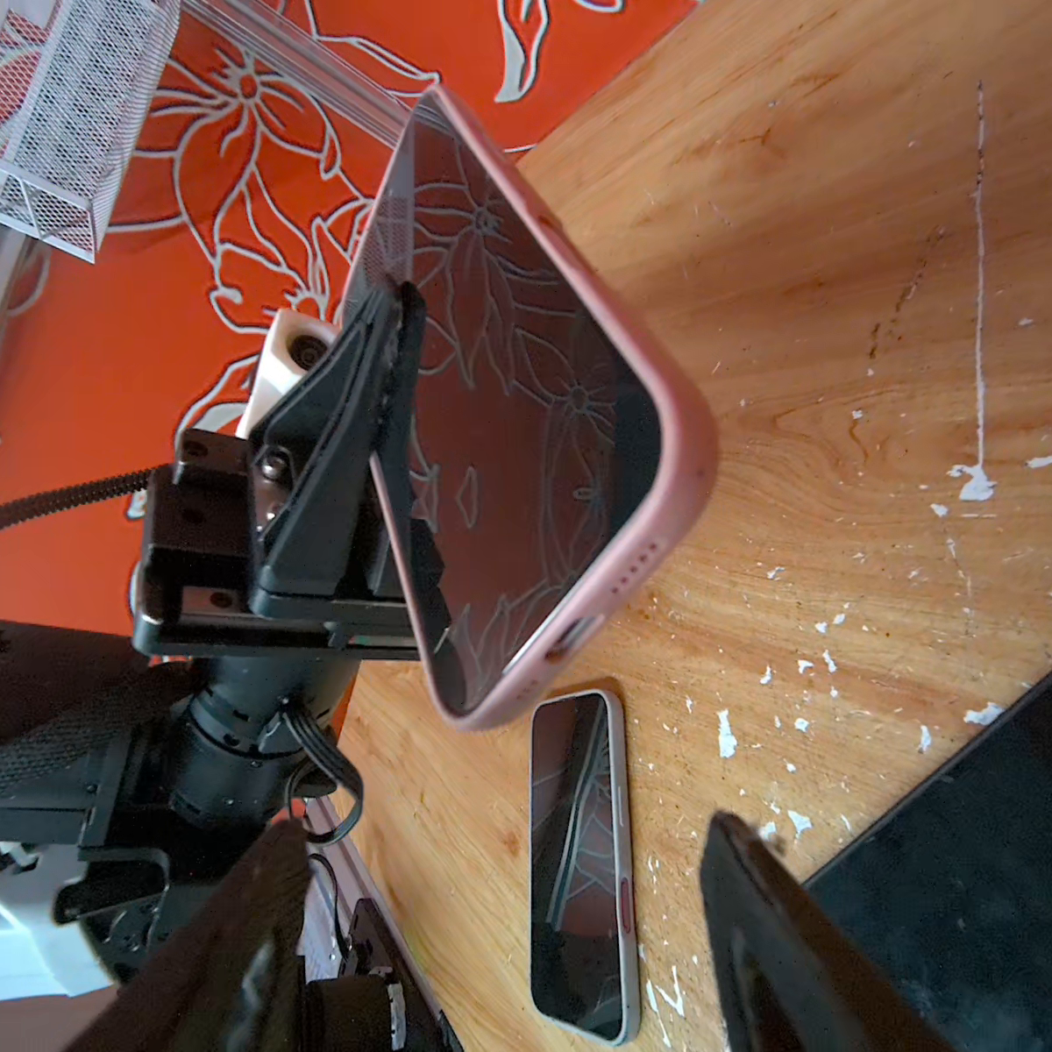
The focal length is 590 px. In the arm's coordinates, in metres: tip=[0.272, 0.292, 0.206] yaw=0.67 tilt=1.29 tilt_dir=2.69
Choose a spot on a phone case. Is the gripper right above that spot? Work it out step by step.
Phone case: at (686, 428)
Where the gripper would land: (1000, 875)
Gap right in the image ~ 0.054 m (as if seen from straight overhead; perspective puts the point's pixel left of the landing spot)
Gap up in the image ~ 0.040 m
Image right, in the arm's axes = (cos(yaw), sin(yaw)) = (cos(0.67), sin(0.67)) = (0.784, 0.621)
Image up, in the arm's axes = (-sin(yaw), cos(yaw)) = (-0.621, 0.784)
Move = gap right * image right + gap up * image up = 0.054 * (0.784, 0.621) + 0.040 * (-0.621, 0.784) = (0.017, 0.065) m
New position = tip + move = (0.272, 0.292) + (0.017, 0.065) = (0.289, 0.357) m
Distance to move = sqrt(0.017**2 + 0.065**2) = 0.067 m
Lined up (within 0.02 m)? 0.067 >= 0.02, so no
